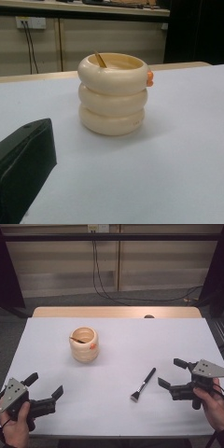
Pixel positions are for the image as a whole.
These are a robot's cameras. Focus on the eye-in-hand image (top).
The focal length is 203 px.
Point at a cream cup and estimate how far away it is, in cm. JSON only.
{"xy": [113, 93], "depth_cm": 25.5}
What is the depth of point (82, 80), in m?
0.264
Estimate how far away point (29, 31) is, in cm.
128.0
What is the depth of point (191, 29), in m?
1.457
